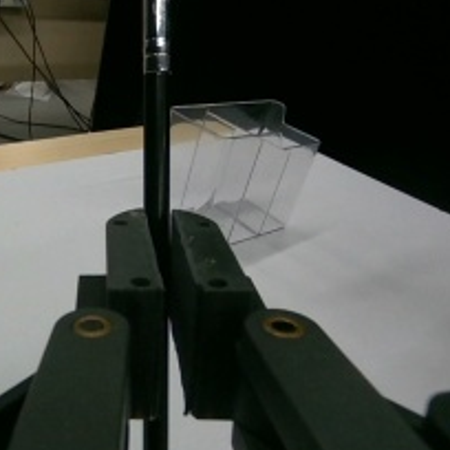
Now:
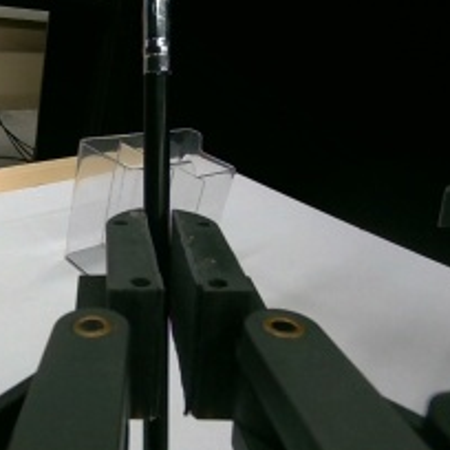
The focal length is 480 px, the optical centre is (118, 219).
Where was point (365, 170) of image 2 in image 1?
[441, 151]
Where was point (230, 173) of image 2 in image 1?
[314, 146]
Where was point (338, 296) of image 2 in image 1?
[422, 278]
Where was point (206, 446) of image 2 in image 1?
hidden
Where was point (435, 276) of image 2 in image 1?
out of view
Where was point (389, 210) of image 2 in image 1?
out of view
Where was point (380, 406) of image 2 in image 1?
on the gripper
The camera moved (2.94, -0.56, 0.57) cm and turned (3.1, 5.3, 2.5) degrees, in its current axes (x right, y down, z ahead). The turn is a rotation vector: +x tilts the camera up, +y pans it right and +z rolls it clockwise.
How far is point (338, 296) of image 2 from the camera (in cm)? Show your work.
Same point in image 1: (422, 278)
Lens distortion: small
With the camera's turn undone = (422, 278) rotated by (-3.1, -5.3, -2.5) degrees = (368, 289)
Parallax in x = 368 - 338 = 30 px
Pixels from centre = 368 - 118 = 250 px
Depth = (focal length * move right - pixels from centre * move ahead) / parallax = (480 * 2.94 - 250 * 0.57) / 30 = (1411.2 - 142.5) / 30 = 1268.7 / 30 = 42.3 cm
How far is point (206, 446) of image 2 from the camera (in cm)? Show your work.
Same point in image 1: hidden, so can't triangulate
Estimated depth ~ 25.5 cm
